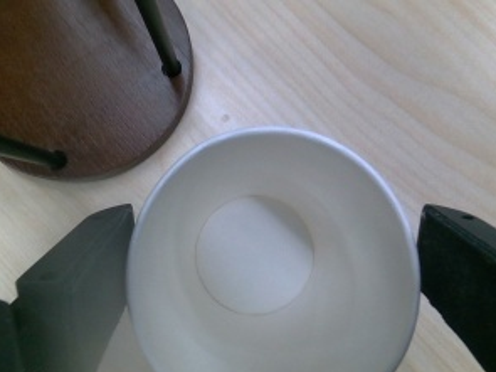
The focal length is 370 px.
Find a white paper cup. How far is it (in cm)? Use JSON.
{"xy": [274, 268], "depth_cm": 16.1}
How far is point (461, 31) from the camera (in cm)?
17.8
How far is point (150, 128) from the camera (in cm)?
15.9
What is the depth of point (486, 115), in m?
0.175
